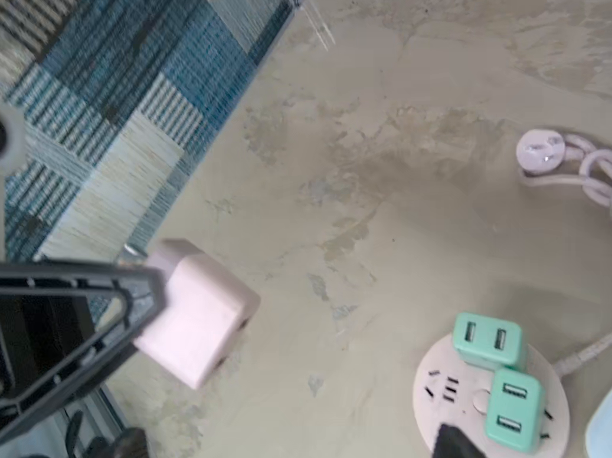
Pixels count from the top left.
Given that the pink plug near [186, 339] won't move, must the round pink power strip go left or right to reach it?
(a) left
(b) right
a
Quick check: if the gripper pushes 40 mm straight ahead, do the fingertips stop short of the pink plug?
(a) No
(b) Yes
b
If the gripper picked up the pink plug, would it bring it closer to the camera or farther from the camera to place it at the round pink power strip?
(a) farther
(b) closer
a
